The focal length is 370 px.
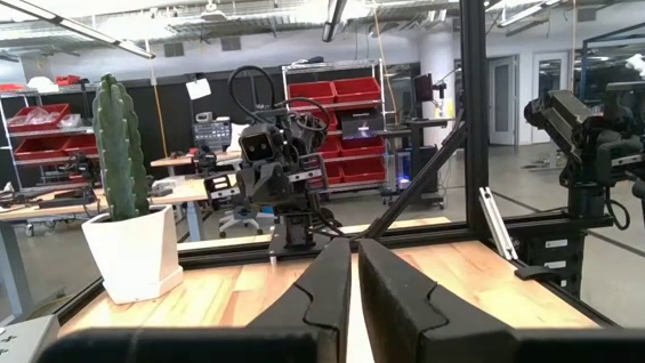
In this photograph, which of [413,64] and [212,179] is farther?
[413,64]

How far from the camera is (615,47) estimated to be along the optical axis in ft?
15.358

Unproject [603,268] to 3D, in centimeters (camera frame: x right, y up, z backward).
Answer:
(181.8, -56.6, -235.6)

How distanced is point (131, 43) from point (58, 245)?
8.279 ft

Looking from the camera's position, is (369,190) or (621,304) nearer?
(621,304)

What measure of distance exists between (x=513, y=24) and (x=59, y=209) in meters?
5.250

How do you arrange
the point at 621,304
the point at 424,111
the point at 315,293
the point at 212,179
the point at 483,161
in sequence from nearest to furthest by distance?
the point at 315,293 → the point at 212,179 → the point at 483,161 → the point at 621,304 → the point at 424,111

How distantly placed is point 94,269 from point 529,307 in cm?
334.2

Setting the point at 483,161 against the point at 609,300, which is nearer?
the point at 483,161

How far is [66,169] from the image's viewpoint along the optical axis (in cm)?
245.1

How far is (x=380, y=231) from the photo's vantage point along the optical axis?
733mm

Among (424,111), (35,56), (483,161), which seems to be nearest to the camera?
(483,161)

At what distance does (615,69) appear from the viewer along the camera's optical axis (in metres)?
4.709

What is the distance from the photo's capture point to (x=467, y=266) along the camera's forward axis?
62.9 centimetres

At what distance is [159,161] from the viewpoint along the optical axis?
4005 millimetres

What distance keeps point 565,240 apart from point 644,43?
18.180ft

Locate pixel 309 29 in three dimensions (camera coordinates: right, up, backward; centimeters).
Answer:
(-16.6, 199.8, -491.1)

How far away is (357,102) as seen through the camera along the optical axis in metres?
4.115

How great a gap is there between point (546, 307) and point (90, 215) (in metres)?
2.081

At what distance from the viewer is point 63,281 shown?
2787mm

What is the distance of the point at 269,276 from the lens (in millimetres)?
657

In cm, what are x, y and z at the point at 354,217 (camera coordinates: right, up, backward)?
(33.1, -37.6, -384.2)

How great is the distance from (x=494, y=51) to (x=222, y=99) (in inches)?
138.95
